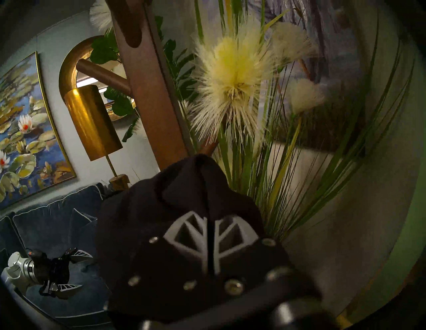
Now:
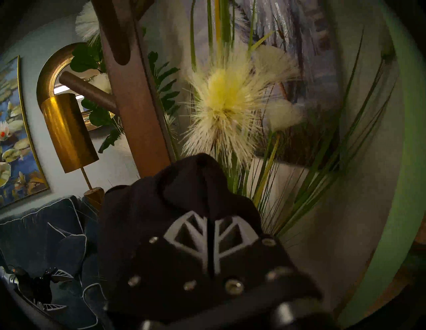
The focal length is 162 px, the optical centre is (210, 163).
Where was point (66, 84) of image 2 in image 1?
[82, 70]
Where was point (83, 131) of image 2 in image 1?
[107, 121]
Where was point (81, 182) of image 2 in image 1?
[106, 169]
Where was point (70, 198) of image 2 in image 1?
[96, 185]
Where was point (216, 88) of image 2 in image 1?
[223, 58]
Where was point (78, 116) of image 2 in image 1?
[101, 107]
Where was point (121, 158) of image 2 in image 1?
[143, 146]
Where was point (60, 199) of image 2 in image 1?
[87, 186]
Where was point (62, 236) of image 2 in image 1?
[87, 221]
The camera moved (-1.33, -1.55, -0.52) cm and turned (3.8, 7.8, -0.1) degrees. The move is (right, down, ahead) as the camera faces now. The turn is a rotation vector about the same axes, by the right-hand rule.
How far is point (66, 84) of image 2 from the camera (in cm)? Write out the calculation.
Same point in image 1: (82, 70)
Lens distortion: too large to triangulate
Depth by eye ~ 22.6 cm
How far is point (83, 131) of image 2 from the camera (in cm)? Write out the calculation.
Same point in image 1: (107, 121)
Lens distortion: too large to triangulate
Depth by eye ~ 85.1 cm
